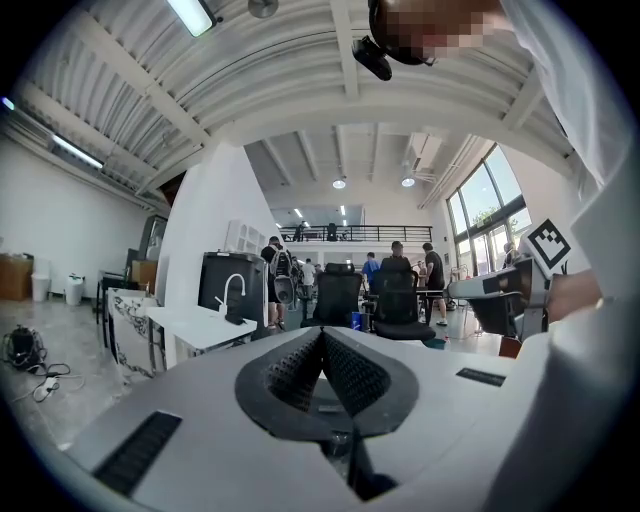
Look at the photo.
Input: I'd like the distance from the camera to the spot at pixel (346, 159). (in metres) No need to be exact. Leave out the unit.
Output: 6.13
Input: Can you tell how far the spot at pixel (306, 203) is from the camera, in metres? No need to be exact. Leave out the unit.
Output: 7.48
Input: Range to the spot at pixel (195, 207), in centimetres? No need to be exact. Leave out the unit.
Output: 119
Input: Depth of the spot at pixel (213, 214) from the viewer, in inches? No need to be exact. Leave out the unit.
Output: 55
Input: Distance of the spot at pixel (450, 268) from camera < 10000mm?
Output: Yep
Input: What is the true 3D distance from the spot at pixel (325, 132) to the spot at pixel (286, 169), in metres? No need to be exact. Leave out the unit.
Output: 2.63
